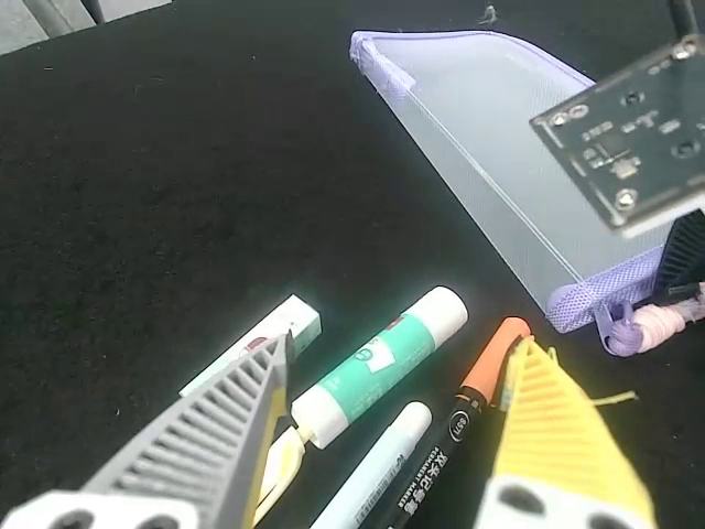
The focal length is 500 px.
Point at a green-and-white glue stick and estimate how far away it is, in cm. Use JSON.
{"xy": [380, 364], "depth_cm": 19.7}
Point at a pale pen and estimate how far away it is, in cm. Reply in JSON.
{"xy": [375, 468], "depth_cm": 17.8}
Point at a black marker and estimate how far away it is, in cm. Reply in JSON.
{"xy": [463, 408], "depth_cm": 19.1}
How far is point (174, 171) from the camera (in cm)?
29.1
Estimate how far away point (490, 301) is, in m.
0.231
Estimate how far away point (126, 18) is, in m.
0.399
